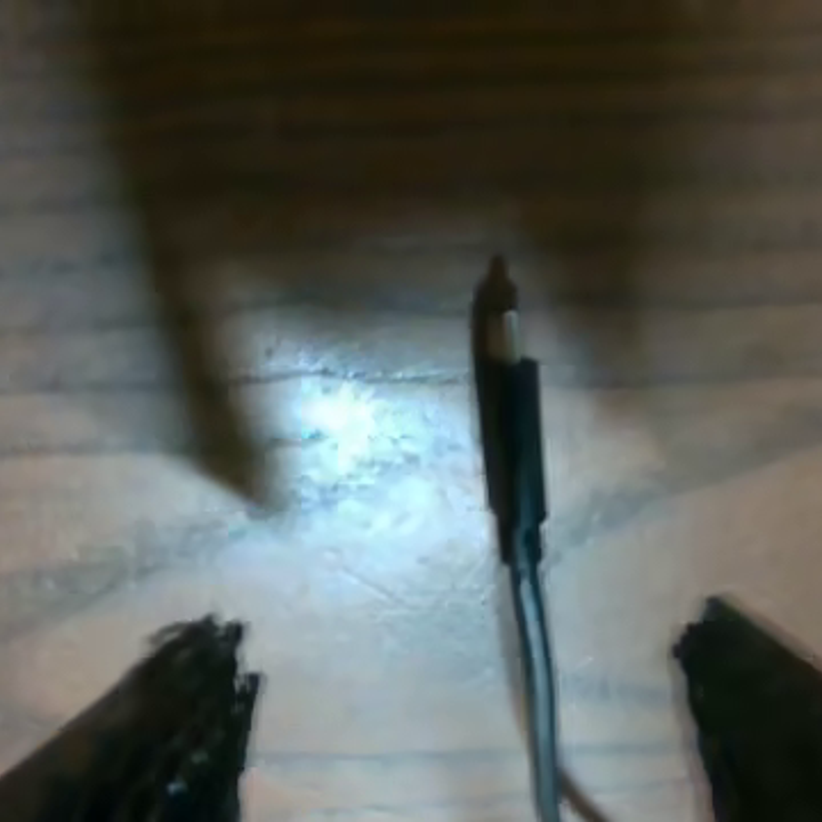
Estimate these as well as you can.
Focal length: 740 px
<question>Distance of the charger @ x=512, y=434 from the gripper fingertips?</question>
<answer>Roughly 3.8 cm</answer>
